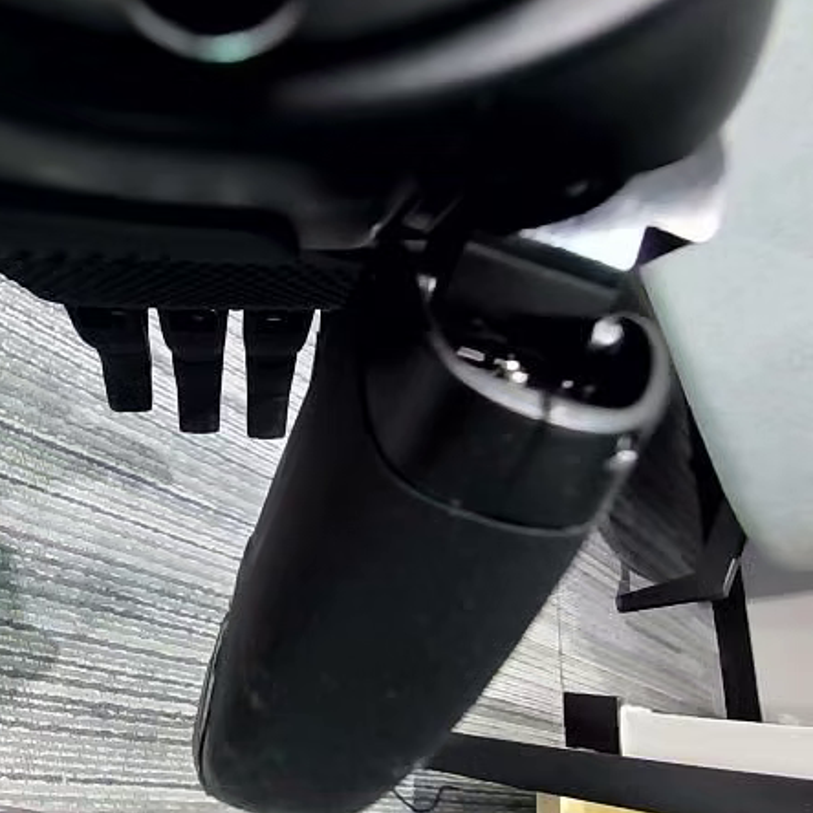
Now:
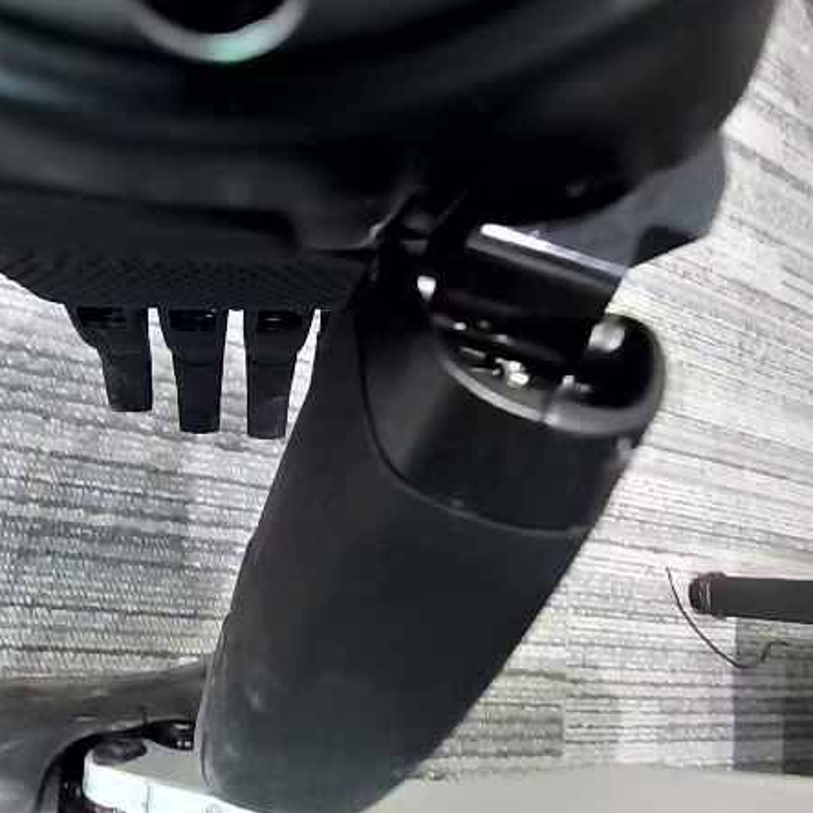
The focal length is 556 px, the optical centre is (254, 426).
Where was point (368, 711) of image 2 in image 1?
on the gripper
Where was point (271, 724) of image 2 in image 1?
on the gripper
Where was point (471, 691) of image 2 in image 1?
on the gripper
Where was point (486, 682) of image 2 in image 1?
on the gripper
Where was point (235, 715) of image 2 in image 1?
on the gripper
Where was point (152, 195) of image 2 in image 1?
on the gripper
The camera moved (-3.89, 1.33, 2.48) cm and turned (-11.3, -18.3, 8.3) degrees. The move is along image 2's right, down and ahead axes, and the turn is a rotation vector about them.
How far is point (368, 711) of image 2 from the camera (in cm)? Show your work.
In image 1: it moves with the camera, so can't triangulate
Estimated depth ≈ 7.5 cm
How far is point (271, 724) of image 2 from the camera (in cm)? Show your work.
In image 1: it moves with the camera, so can't triangulate
Estimated depth ≈ 8.4 cm
